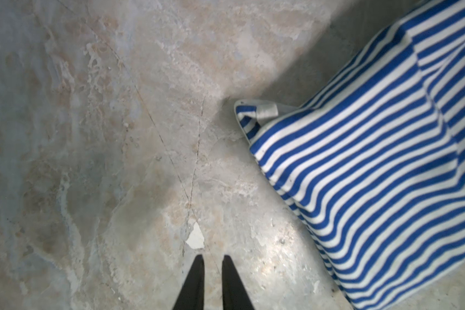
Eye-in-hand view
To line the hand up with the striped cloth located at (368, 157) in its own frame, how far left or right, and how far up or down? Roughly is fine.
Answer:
Move 11 centimeters right and 3 centimeters up.
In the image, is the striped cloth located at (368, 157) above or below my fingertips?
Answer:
In the image, the striped cloth located at (368, 157) is above the fingertips.
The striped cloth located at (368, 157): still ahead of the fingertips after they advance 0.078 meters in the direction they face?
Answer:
No.
